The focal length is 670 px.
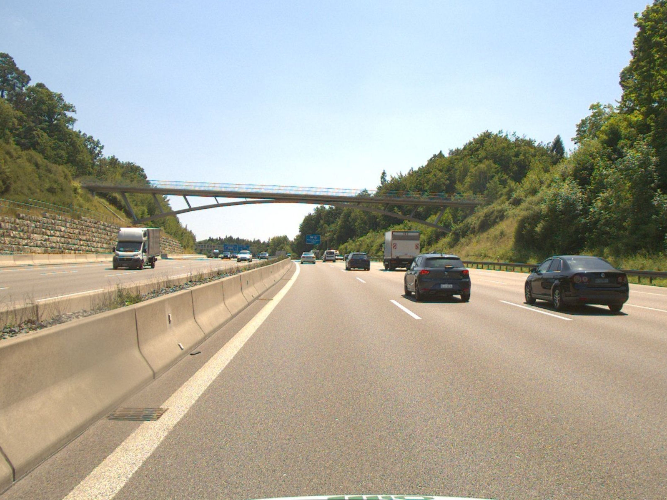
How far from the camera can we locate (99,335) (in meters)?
6.59

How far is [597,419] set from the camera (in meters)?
6.21

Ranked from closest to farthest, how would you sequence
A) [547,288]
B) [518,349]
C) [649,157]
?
[518,349] → [547,288] → [649,157]

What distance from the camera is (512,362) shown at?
9.37 m

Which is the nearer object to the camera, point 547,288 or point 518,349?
point 518,349

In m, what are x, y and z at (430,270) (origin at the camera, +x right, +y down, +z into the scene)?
(2.89, 0.57, 19.95)

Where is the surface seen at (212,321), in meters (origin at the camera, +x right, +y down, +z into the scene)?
(-2.24, 1.25, 12.49)

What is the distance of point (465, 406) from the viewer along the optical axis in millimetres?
6701

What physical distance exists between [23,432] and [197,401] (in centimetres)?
227

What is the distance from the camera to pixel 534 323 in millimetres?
14333

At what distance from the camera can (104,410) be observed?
19.9 ft

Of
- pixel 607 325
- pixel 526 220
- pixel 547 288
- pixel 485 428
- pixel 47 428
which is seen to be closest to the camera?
pixel 47 428

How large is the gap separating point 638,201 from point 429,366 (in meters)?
46.9

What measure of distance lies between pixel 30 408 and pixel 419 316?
11.7m

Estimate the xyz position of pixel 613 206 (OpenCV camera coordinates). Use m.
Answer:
(22.60, -3.35, 54.02)

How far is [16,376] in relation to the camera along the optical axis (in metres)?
4.83

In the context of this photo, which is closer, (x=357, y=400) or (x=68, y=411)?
(x=68, y=411)

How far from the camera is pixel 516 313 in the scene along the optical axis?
55.1 feet

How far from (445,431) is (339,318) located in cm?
955

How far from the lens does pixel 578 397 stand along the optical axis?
7149 mm

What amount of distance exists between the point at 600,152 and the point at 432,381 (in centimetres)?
6183

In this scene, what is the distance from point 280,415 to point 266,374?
2.08m

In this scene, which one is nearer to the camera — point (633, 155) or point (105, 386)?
point (105, 386)
